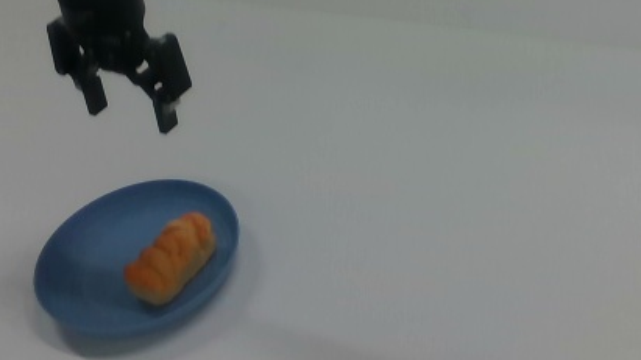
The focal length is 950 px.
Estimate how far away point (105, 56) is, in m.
0.899
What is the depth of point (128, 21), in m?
0.862
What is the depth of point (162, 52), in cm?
86.1
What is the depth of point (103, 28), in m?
0.852
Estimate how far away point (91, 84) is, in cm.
94.8
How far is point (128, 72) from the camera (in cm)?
88.4
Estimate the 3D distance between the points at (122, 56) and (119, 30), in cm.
3.4
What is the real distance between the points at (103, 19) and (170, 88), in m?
0.087
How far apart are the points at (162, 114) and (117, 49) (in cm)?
7.7
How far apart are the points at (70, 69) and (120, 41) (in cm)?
9.8
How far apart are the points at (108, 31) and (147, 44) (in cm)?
3.7
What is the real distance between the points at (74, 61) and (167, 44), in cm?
13.8
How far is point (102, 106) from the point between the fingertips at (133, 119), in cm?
4.3
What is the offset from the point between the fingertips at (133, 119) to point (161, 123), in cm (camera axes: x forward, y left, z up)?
-3.7, -3.5, -0.2
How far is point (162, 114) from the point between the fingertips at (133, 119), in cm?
5.4
